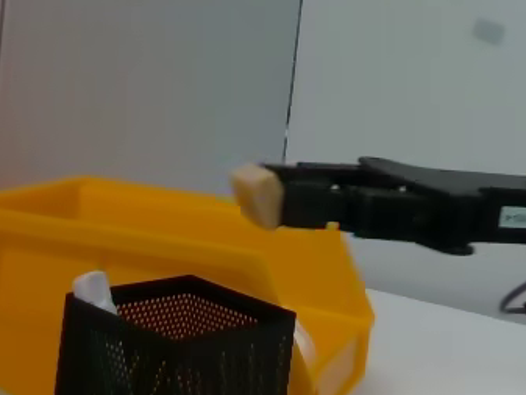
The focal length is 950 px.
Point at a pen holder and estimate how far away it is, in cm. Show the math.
Pixel: (175, 370)
Edge pixels: (58, 366), (289, 366)
Size in pixels = 289 - 58 = 231 px
Actual size: about 9.6 cm
Distance from the camera = focal length * actual size / size in pixels = 950 * 9.6 / 231 = 39.5 cm
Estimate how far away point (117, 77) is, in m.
0.720
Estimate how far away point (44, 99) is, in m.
0.651
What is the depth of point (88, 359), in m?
0.386
